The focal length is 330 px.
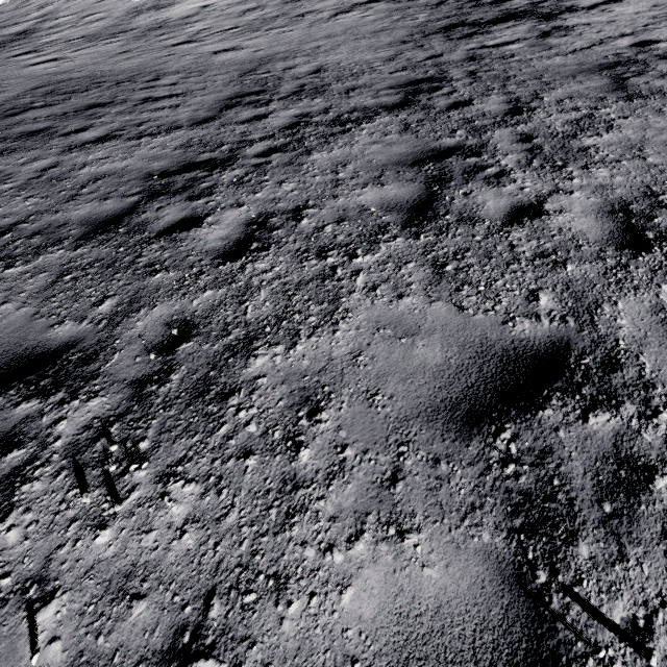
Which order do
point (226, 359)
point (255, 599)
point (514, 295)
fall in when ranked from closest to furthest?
point (255, 599) < point (226, 359) < point (514, 295)

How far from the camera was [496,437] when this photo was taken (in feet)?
6.98

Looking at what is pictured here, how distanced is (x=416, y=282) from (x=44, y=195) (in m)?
6.07

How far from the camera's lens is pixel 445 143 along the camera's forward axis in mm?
5344

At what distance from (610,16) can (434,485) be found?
16172 mm

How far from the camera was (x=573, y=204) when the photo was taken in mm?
3848

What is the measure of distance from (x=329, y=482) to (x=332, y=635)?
27.3 inches

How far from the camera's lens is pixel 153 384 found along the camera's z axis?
261cm

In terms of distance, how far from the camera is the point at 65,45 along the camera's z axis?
49.0 ft

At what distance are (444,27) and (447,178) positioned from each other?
36.1ft

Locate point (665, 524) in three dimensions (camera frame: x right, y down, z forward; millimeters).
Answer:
(1752, 1009, 1760)

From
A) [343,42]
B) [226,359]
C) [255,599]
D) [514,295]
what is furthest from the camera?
[343,42]

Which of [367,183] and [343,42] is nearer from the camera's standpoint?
[367,183]

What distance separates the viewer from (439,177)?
457 cm

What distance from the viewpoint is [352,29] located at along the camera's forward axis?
40.0ft

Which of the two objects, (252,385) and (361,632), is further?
(252,385)

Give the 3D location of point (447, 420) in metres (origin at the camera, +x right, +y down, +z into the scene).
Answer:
(0.76, 0.58, 2.23)

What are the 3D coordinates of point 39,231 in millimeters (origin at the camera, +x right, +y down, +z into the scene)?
(-4004, -1382, 4535)

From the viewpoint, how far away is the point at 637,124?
524 cm

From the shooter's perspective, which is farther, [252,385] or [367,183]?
[367,183]

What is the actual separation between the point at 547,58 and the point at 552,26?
12.6ft

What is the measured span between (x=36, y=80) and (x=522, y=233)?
16118 millimetres

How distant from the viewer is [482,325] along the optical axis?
2.74 metres
